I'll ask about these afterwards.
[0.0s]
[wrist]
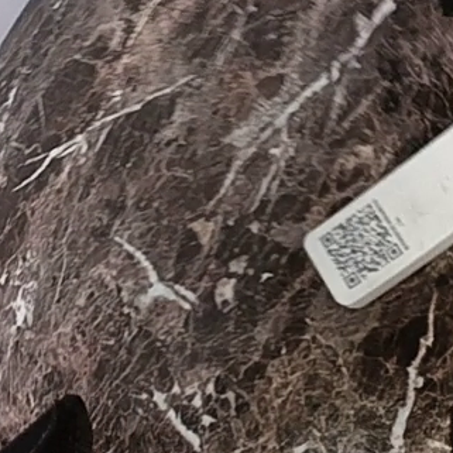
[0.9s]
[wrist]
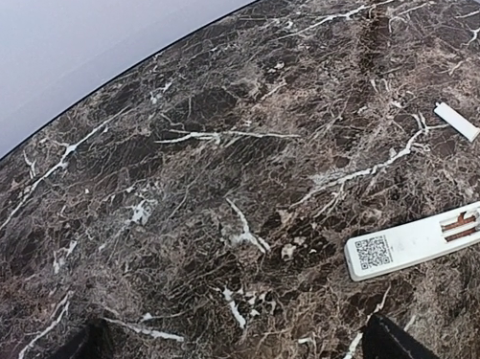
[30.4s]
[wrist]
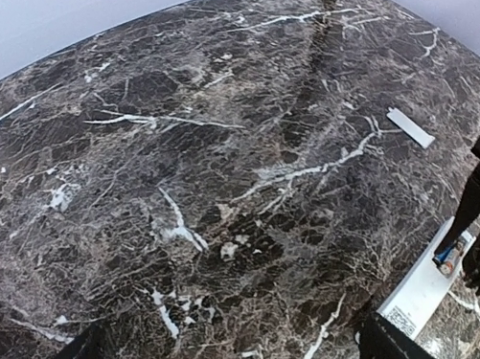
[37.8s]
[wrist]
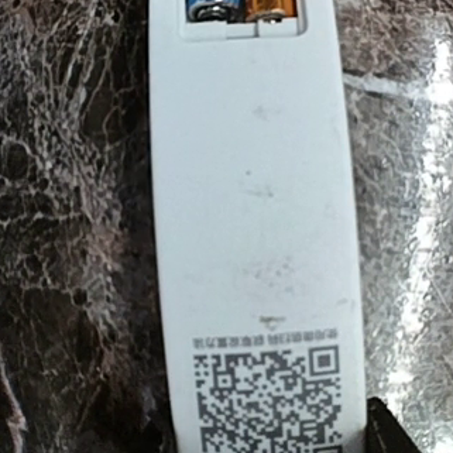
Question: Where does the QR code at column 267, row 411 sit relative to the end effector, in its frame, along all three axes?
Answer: 0.1 centimeters left / 1.7 centimeters up / 1.0 centimeters back

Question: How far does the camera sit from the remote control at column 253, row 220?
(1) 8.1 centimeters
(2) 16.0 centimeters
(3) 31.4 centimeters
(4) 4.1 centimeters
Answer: (1)

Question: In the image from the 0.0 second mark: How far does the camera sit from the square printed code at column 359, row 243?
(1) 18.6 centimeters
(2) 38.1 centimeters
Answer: (1)

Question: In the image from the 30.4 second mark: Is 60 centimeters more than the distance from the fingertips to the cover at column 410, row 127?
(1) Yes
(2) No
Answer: (1)

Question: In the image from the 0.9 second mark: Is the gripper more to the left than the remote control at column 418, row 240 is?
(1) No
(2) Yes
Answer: (2)

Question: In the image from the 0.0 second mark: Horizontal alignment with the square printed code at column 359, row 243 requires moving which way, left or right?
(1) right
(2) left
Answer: (1)

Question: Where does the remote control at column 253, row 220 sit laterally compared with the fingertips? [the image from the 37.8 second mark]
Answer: 0.4 centimeters left

